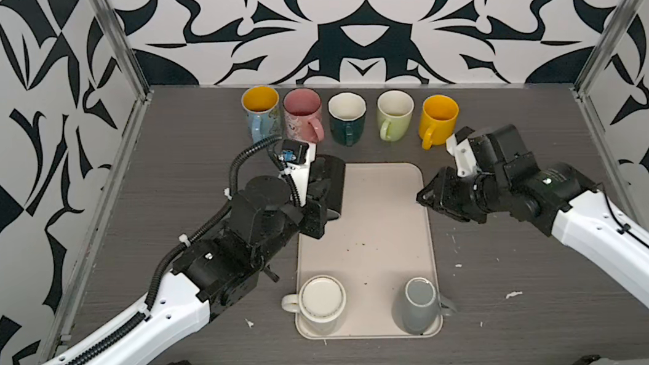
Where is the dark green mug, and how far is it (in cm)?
(346, 111), 108.9 cm
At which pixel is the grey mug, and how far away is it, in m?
(422, 304), 0.776 m
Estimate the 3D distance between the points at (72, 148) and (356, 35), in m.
0.689
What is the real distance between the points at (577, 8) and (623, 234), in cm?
77.3
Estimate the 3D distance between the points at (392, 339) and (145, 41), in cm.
88.8
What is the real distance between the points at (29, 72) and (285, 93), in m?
0.489
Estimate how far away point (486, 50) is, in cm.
119.7
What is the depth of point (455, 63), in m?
1.220
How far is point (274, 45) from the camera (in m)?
1.181
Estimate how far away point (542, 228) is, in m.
0.572
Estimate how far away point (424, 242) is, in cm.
95.1
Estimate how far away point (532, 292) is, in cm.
88.9
